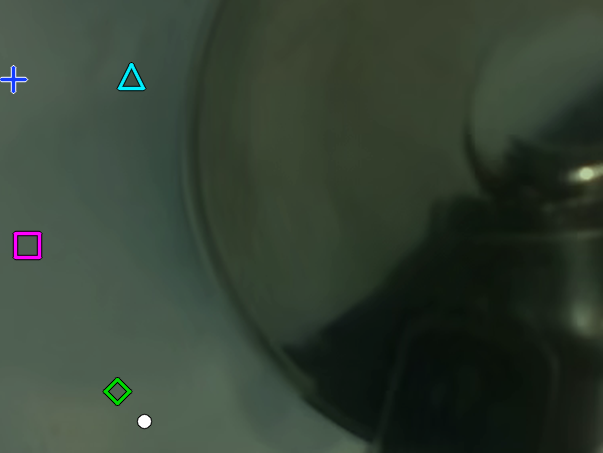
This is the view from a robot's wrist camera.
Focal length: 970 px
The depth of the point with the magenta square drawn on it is 206 millimetres.
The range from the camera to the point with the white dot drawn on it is 207 millimetres.
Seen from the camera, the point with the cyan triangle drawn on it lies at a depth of 204 millimetres.
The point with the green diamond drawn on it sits 207 millimetres from the camera.
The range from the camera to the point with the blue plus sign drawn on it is 204 millimetres.
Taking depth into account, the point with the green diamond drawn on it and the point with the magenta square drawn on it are 35 millimetres apart.
